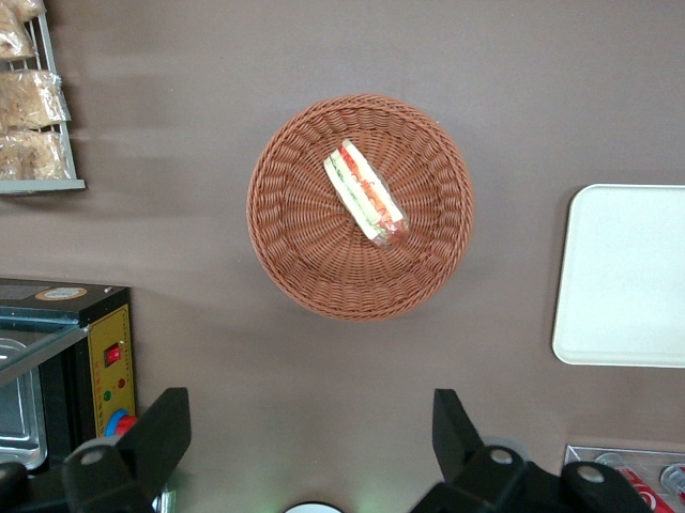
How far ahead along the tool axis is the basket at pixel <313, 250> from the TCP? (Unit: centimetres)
43.6 centimetres
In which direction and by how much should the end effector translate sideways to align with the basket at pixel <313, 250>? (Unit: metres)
0.032 metres left
